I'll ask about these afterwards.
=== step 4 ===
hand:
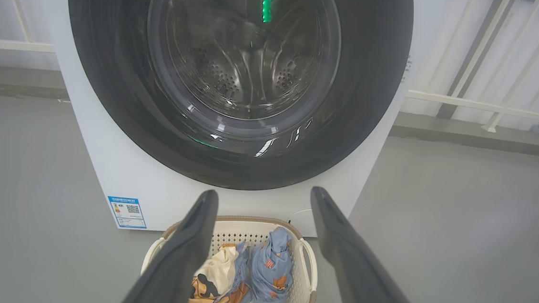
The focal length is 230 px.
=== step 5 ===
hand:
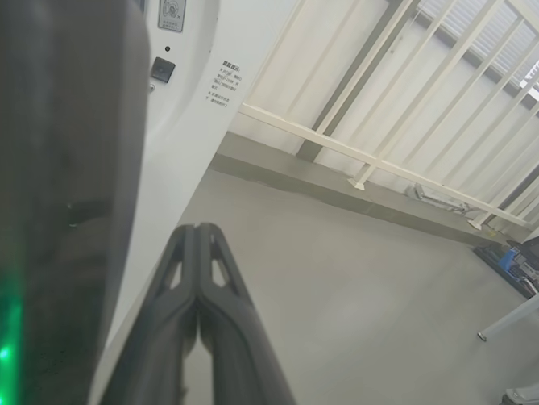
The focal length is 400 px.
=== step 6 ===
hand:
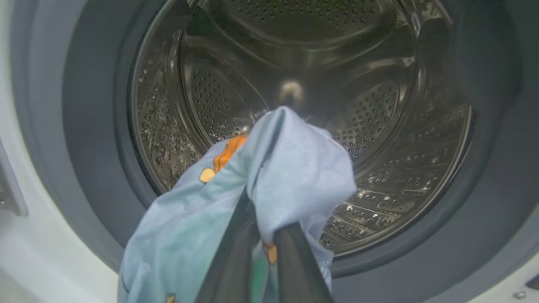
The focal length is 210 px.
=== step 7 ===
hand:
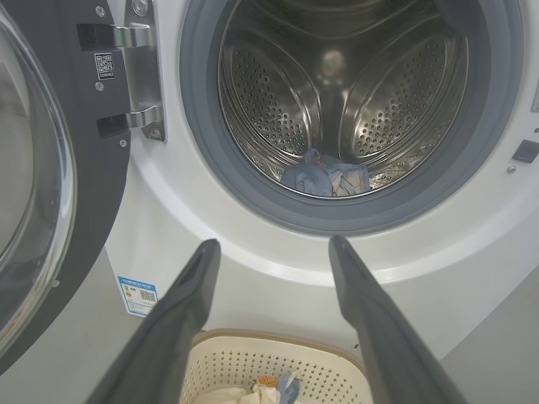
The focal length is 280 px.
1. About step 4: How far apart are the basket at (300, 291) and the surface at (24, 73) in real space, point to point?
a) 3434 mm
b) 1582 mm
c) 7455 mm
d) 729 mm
b)
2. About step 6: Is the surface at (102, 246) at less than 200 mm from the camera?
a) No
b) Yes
b)
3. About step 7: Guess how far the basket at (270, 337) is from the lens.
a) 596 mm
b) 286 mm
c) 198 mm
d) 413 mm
d)
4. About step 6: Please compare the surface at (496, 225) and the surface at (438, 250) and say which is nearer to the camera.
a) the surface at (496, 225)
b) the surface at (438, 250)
a)
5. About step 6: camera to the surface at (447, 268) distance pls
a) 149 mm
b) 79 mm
a)
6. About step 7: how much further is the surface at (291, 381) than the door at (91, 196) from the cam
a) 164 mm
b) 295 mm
a)
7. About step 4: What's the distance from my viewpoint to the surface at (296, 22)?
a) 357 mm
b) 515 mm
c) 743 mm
a)
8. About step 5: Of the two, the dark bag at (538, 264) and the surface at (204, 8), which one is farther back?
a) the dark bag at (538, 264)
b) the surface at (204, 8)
a)
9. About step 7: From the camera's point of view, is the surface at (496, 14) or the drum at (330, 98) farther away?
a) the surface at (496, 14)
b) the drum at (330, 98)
b)
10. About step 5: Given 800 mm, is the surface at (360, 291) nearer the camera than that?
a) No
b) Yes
a)
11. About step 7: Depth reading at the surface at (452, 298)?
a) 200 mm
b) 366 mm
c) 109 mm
b)
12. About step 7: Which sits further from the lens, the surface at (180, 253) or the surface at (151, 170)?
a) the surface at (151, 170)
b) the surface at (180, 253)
b)
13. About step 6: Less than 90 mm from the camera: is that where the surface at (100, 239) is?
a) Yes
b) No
b)
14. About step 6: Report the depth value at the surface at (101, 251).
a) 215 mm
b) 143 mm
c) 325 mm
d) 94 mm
b)
